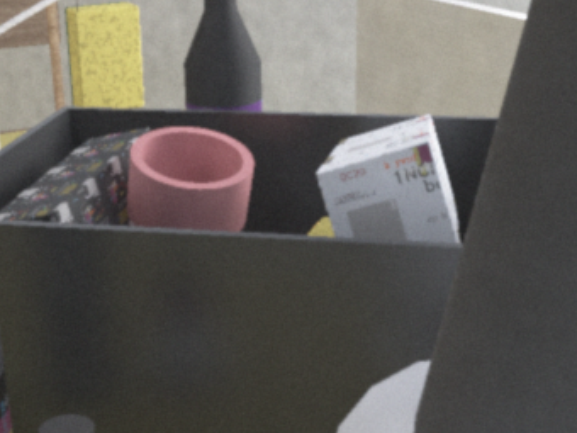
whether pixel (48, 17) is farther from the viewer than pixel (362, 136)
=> Yep.
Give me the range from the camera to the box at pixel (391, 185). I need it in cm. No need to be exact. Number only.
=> 66
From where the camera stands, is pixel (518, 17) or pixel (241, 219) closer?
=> pixel (241, 219)
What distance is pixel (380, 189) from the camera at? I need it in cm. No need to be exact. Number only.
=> 66
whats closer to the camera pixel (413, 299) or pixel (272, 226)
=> pixel (413, 299)
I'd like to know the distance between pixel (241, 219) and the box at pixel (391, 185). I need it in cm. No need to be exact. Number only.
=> 16
